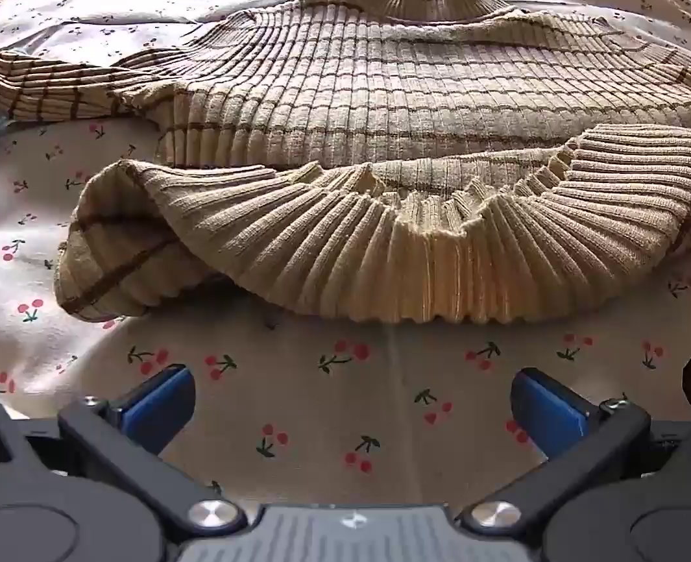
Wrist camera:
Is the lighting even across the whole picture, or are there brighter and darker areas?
The lighting is uneven, with bright patches toward the back and shadows nearer the front.
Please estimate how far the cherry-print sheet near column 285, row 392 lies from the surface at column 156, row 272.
0.070 m
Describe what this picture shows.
A ribbed beige sweater with brown stripes lies bunched up on a pale cherry-print fabric, with a dark gripper with blue pads in front of it.
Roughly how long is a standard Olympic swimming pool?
50 metres
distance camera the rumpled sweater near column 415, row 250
0.143 m
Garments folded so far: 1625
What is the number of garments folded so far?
So far, 1625 garments have been folded.
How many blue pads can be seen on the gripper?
Two blue pads
